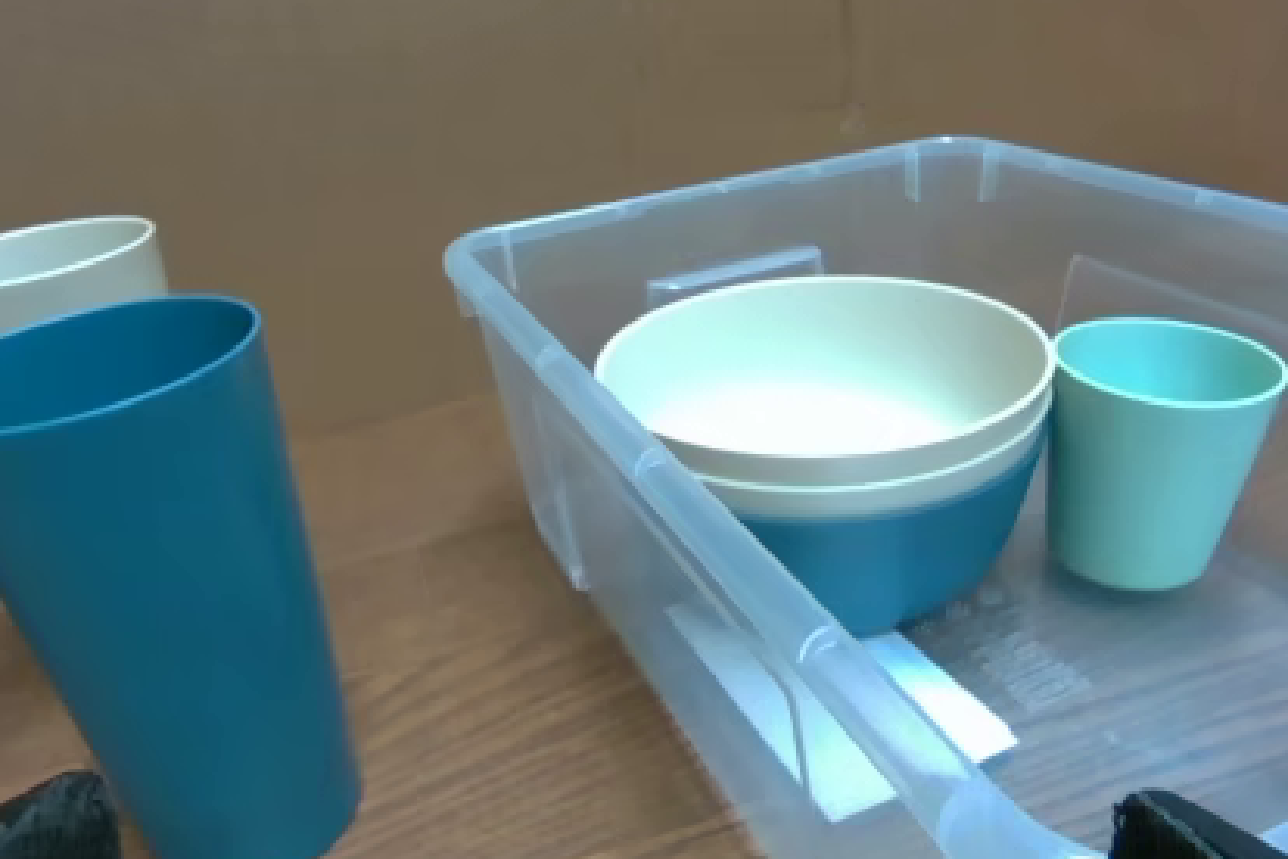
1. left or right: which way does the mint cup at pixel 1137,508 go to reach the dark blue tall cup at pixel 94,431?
Left
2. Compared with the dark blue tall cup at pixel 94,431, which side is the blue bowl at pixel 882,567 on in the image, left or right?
Right
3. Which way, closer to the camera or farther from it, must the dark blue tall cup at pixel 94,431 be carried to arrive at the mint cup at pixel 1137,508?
Farther
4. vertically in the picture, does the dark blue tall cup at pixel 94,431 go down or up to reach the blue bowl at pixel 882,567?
Down
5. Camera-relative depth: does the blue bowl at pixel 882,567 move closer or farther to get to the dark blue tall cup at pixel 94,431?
Closer
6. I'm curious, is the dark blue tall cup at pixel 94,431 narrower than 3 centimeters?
No
